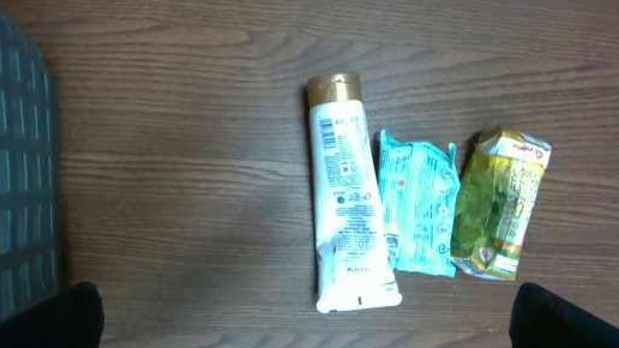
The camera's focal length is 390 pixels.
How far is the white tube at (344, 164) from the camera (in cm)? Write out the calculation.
Physical size ~ 20.9 cm
Endpoints: (335, 74), (360, 309)
Size in the image = sqrt((360 - 335)**2 + (309 - 74)**2) = 236 px
Distance from the camera = focal length * physical size / size in the image = 390 * 20.9 / 236 = 34.5 cm
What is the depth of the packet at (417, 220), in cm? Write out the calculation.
Physical size ~ 11.9 cm
Endpoints: (415, 271), (421, 141)
Size in the image = sqrt((421 - 415)**2 + (271 - 141)**2) = 130 px
Distance from the camera = focal length * physical size / size in the image = 390 * 11.9 / 130 = 35.7 cm
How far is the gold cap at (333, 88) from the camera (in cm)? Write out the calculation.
Physical size ~ 4.7 cm
Endpoints: (307, 92), (360, 85)
Size in the image = sqrt((360 - 307)**2 + (92 - 85)**2) = 53 px
Distance from the camera = focal length * physical size / size in the image = 390 * 4.7 / 53 = 34.6 cm
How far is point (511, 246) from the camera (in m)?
0.334
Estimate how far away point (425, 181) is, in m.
0.362
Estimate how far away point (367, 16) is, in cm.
38.3
